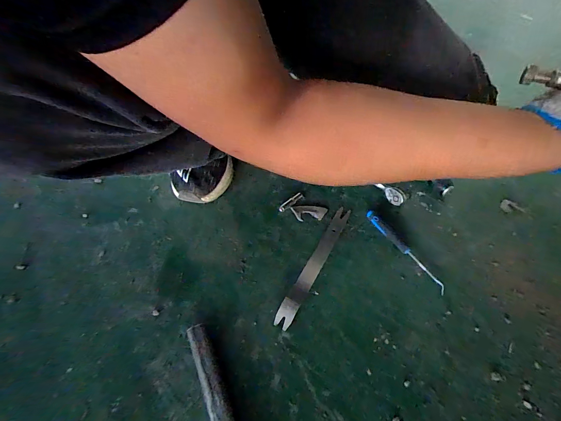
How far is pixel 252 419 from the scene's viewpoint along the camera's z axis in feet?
1.028

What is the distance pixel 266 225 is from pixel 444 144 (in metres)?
0.295

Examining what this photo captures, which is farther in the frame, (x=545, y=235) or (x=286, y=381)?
(x=545, y=235)

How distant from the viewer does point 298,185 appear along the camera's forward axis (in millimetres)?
538

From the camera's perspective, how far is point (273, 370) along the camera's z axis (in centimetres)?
34.8

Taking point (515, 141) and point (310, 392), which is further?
point (310, 392)

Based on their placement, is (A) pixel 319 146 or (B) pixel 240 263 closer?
(A) pixel 319 146

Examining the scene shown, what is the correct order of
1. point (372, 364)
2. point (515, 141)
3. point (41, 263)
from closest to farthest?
1. point (515, 141)
2. point (372, 364)
3. point (41, 263)

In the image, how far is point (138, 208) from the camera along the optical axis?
49.3 cm

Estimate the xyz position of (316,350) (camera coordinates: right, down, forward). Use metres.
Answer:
(0.044, 0.170, 0.369)

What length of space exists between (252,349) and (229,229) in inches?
7.37

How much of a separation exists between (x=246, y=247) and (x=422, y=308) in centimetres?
26.1

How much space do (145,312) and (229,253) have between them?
13.4cm

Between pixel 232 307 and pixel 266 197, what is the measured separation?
202 mm

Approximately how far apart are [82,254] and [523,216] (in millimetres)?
715

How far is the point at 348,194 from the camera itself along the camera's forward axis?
0.544m

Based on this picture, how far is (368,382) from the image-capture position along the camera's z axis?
34.8cm

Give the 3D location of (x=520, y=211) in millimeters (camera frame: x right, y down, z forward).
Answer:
(427, 1, 542)

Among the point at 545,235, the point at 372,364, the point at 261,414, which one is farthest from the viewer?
the point at 545,235

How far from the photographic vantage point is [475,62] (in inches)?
15.96

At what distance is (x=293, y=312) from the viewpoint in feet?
1.283

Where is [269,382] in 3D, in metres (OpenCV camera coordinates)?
(-0.012, 0.192, 0.340)

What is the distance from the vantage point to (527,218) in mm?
538
